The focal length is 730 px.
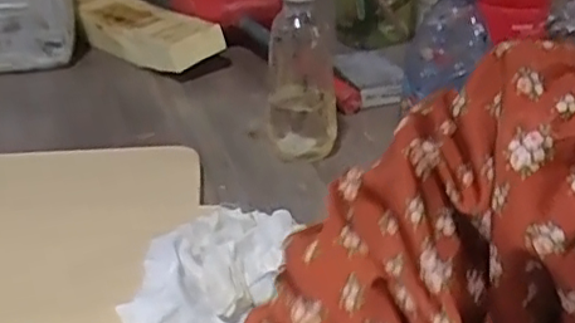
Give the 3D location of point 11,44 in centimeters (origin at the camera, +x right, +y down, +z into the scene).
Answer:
(-30.2, -12.8, 81.5)

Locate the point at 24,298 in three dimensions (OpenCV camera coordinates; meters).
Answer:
(-0.161, 0.084, 0.449)

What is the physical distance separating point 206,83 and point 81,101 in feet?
0.443

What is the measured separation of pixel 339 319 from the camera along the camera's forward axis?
0.257m

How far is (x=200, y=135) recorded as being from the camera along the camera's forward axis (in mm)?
693

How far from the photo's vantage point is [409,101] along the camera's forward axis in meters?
0.545

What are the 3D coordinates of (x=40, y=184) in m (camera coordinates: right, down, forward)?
(-0.195, 0.018, 0.584)

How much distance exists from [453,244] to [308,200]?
31.9cm

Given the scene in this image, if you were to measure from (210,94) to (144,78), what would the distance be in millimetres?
78

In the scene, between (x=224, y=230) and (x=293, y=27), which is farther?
(x=293, y=27)

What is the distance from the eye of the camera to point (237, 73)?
0.847 metres

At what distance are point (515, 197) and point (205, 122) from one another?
1.641 feet

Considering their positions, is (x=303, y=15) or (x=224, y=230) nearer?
(x=224, y=230)

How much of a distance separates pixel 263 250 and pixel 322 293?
22.3 cm

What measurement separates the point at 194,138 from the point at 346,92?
0.171 m

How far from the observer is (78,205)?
0.568m

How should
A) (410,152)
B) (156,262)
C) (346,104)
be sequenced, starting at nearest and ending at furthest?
(410,152) → (156,262) → (346,104)

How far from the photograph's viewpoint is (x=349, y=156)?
697 millimetres

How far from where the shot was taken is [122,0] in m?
0.946

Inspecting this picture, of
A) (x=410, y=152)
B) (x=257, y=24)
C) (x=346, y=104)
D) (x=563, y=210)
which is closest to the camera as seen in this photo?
(x=563, y=210)

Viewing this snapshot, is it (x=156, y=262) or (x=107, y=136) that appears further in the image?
(x=107, y=136)

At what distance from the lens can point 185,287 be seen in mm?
422

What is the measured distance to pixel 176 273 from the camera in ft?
1.399
